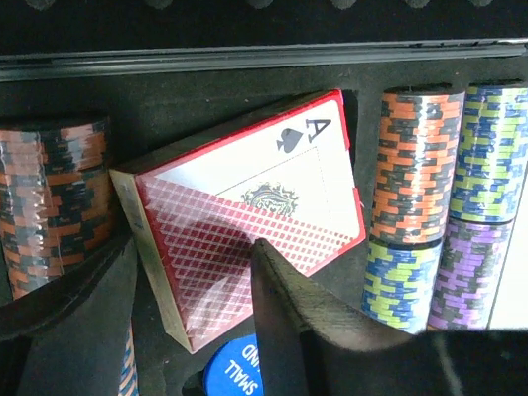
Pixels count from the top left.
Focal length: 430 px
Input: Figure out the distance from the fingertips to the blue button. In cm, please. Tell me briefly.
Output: That's about 9.9cm.
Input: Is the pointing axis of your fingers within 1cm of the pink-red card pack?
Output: no
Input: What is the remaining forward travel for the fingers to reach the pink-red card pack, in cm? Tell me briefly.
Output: That'd be 1.4cm.
